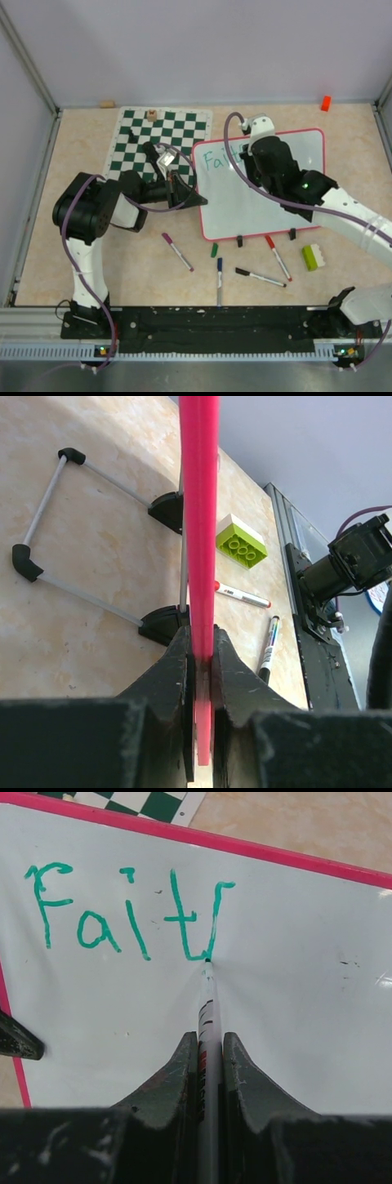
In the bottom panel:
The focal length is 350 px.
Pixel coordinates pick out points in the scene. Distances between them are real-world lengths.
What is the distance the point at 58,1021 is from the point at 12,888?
8.8cm

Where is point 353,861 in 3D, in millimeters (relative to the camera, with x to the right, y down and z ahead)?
(183, -147, 396)

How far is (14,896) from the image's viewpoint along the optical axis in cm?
19.2

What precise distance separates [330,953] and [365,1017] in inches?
1.84

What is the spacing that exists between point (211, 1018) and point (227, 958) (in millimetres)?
51

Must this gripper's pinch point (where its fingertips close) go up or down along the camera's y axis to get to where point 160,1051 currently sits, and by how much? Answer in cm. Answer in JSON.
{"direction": "down", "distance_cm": 2.1}

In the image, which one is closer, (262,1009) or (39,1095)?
(262,1009)

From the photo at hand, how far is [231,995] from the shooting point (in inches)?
7.92

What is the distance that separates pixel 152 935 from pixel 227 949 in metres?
0.041

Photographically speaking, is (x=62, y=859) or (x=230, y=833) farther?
(x=230, y=833)

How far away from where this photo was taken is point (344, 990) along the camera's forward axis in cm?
18.6

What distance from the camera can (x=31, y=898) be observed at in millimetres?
191

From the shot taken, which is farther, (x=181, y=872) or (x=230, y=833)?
(x=230, y=833)

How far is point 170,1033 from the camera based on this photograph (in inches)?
8.96

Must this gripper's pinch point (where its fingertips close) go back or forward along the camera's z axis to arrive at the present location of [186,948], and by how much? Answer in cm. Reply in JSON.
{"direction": "forward", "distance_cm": 4.2}

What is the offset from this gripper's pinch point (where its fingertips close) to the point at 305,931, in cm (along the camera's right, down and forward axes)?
(4.7, -5.0, 2.3)

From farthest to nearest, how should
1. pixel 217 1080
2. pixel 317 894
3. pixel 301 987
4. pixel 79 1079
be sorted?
pixel 79 1079 → pixel 301 987 → pixel 317 894 → pixel 217 1080

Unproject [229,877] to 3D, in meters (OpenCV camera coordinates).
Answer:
(0.016, -0.052, 0.165)

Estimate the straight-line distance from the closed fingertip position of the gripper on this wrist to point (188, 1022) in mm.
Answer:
73

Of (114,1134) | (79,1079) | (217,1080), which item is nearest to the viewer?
(114,1134)

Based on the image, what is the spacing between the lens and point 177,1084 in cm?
8.6

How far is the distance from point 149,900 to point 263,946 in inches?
2.46

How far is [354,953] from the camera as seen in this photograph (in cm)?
17.4

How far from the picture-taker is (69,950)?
0.672ft

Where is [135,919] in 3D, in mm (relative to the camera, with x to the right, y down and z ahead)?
(-31, -36, 186)

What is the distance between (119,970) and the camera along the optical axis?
0.207m

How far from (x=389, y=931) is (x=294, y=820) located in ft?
0.972
